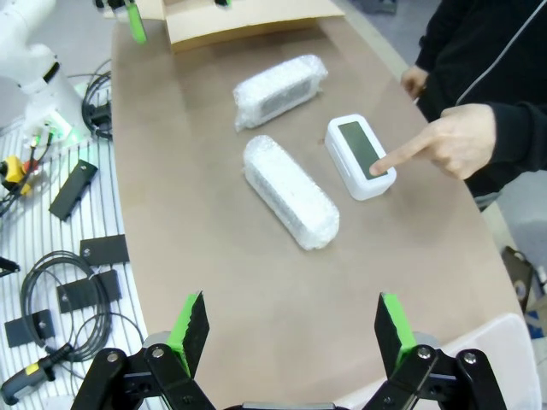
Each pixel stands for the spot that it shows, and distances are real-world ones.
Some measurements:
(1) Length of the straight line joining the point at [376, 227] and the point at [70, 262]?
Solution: 58.6cm
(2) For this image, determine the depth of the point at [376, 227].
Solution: 47.1cm
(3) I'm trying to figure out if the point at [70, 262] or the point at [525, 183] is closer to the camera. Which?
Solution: The point at [70, 262]
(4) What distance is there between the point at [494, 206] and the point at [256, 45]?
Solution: 172.1cm
